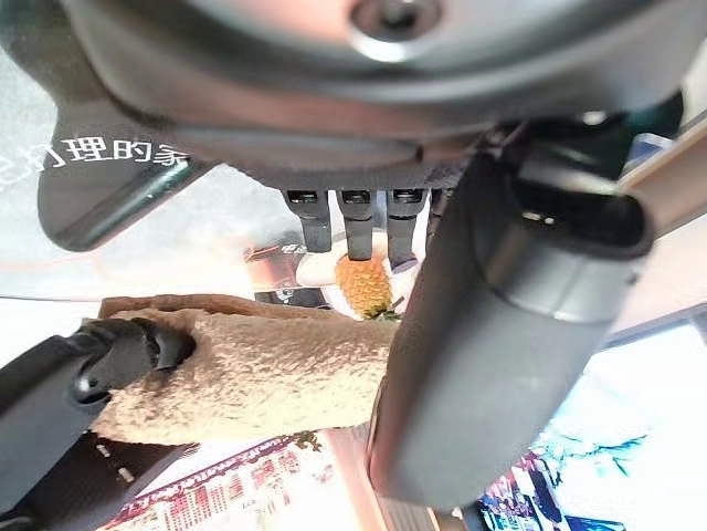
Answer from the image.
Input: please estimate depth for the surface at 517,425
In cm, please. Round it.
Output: about 6 cm
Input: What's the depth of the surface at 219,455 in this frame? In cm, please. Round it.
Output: about 117 cm
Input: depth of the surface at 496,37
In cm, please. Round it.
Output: about 5 cm
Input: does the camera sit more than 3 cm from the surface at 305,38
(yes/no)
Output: yes
